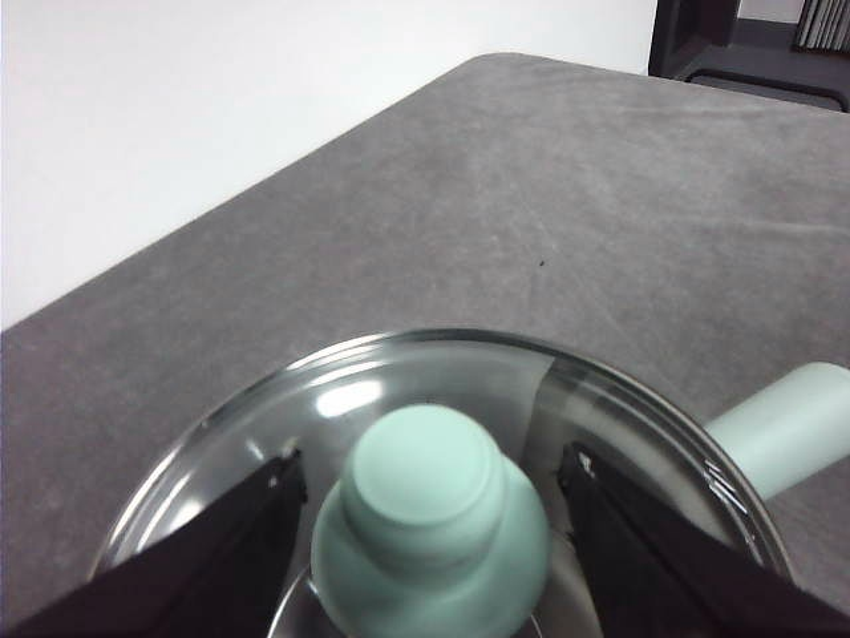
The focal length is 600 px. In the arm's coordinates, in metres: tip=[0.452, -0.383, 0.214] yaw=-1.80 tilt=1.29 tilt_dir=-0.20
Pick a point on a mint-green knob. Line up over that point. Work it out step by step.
Mint-green knob: pixel (430, 525)
Where the gripper would land: (439, 465)
Gap right in the image ≈ -0.001 m
Gap up in the image ≈ -0.022 m
Image right, in the arm's axes = (cos(yaw), sin(yaw)) = (cos(-1.80), sin(-1.80)) = (-0.227, -0.974)
Image up, in the arm's axes = (-sin(yaw), cos(yaw)) = (0.974, -0.227)
Move = gap right × image right + gap up × image up = -0.001 × (-0.227, -0.974) + (-0.022) × (0.974, -0.227) = (-0.021, 0.006) m
New position = tip + move = (0.452, -0.383) + (-0.021, 0.006) = (0.431, -0.377) m
Length of the move = √((-0.021)² + 0.006²) = 0.022 m
Lined up already (within 0.02 m)? 0.022 ≥ 0.02, so no
